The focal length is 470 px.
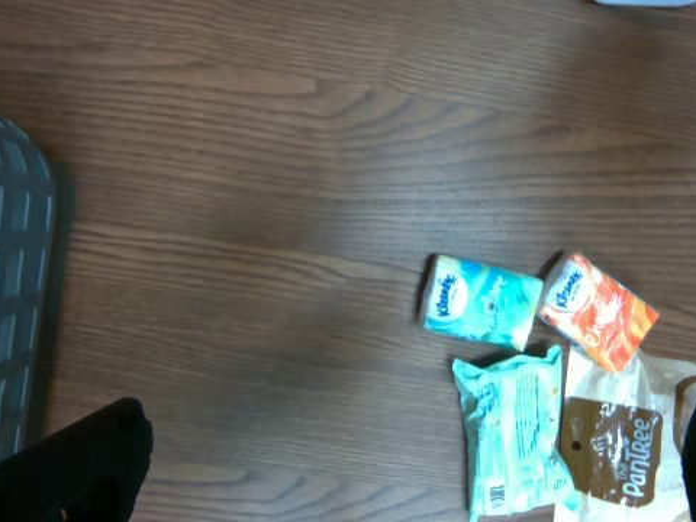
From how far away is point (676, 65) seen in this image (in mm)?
329

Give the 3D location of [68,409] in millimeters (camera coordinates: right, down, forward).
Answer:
(-196, 105, 349)

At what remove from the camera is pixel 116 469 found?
0.281 feet

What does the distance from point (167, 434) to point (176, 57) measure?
0.266 m

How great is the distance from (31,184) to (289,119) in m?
0.158

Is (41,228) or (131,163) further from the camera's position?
(131,163)

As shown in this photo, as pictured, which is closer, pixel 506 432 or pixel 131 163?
pixel 506 432

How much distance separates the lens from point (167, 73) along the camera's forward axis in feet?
1.109

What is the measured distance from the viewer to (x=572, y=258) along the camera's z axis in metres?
0.313

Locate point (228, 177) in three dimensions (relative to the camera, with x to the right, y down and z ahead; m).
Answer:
(-0.083, -0.059, 0.340)

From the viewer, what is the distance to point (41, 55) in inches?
13.37

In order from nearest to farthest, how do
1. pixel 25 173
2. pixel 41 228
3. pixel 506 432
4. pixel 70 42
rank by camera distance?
pixel 25 173 → pixel 41 228 → pixel 506 432 → pixel 70 42

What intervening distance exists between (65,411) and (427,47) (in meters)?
0.365

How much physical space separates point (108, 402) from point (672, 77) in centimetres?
47.6

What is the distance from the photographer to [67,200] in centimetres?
34.3

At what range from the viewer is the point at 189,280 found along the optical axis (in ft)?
1.126

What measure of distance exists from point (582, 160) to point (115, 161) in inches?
13.14

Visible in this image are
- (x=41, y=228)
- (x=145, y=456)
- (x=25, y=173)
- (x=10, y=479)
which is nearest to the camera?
(x=10, y=479)

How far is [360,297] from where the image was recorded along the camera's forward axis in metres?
0.341

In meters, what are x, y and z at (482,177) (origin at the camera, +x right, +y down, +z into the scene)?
(0.098, -0.061, 0.335)

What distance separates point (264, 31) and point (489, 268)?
0.746 feet

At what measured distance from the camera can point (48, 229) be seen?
11.68 inches

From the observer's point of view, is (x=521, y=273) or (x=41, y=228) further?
(x=521, y=273)
